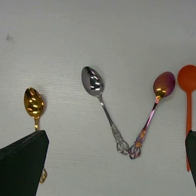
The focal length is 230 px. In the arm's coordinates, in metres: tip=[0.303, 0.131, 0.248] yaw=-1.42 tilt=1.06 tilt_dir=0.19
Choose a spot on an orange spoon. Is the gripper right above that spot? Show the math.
Orange spoon: at (189, 78)
Where the gripper would land: (127, 145)
Gap right in the picture ≈ 0.106 m
Gap up in the picture ≈ 0.110 m
Picture right, in the arm's axes = (cos(yaw), sin(yaw)) = (cos(-1.42), sin(-1.42)) = (0.150, -0.989)
Picture up, in the arm's axes = (-sin(yaw), cos(yaw)) = (0.989, 0.150)
Move = gap right × picture right + gap up × picture up = 0.106 × (0.150, -0.989) + 0.110 × (0.989, 0.150) = (0.125, -0.088) m
Target = tip + move = (0.303, 0.131) + (0.125, -0.088) = (0.428, 0.043) m
Distance to move = √(0.125² + (-0.088)²) = 0.153 m
Lined up (within 0.02 m)? 0.153 ≥ 0.02, so no
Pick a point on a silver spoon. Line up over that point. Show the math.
Silver spoon: at (92, 80)
Where the gripper would land: (127, 145)
Gap right in the picture ≈ -0.056 m
Gap up in the picture ≈ 0.109 m
Picture right, in the arm's axes = (cos(yaw), sin(yaw)) = (cos(-1.42), sin(-1.42)) = (0.150, -0.989)
Picture up, in the arm's axes = (-sin(yaw), cos(yaw)) = (0.989, 0.150)
Move = gap right × picture right + gap up × picture up = -0.056 × (0.150, -0.989) + 0.109 × (0.989, 0.150) = (0.099, 0.072) m
Target = tip + move = (0.303, 0.131) + (0.099, 0.072) = (0.402, 0.203) m
Distance to move = √(0.099² + 0.072²) = 0.122 m
Lined up before the move (within 0.02 m)? 0.122 ≥ 0.02, so no
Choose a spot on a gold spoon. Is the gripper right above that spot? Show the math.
Gold spoon: at (34, 103)
Where the gripper would land: (127, 145)
Gap right in the picture ≈ -0.157 m
Gap up in the picture ≈ 0.072 m
Picture right, in the arm's axes = (cos(yaw), sin(yaw)) = (cos(-1.42), sin(-1.42)) = (0.150, -0.989)
Picture up, in the arm's axes = (-sin(yaw), cos(yaw)) = (0.989, 0.150)
Move = gap right × picture right + gap up × picture up = -0.157 × (0.150, -0.989) + 0.072 × (0.989, 0.150) = (0.048, 0.166) m
Target = tip + move = (0.303, 0.131) + (0.048, 0.166) = (0.351, 0.297) m
Distance to move = √(0.048² + 0.166²) = 0.173 m
Lined up (within 0.02 m)? 0.173 ≥ 0.02, so no
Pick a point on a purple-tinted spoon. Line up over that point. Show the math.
Purple-tinted spoon: at (163, 85)
Where the gripper would land: (127, 145)
Gap right in the picture ≈ 0.063 m
Gap up in the picture ≈ 0.099 m
Picture right, in the arm's axes = (cos(yaw), sin(yaw)) = (cos(-1.42), sin(-1.42)) = (0.150, -0.989)
Picture up, in the arm's axes = (-sin(yaw), cos(yaw)) = (0.989, 0.150)
Move = gap right × picture right + gap up × picture up = 0.063 × (0.150, -0.989) + 0.099 × (0.989, 0.150) = (0.107, -0.047) m
Target = tip + move = (0.303, 0.131) + (0.107, -0.047) = (0.410, 0.084) m
Distance to move = √(0.107² + (-0.047)²) = 0.117 m
Lined up before the move (within 0.02 m)? 0.117 ≥ 0.02, so no
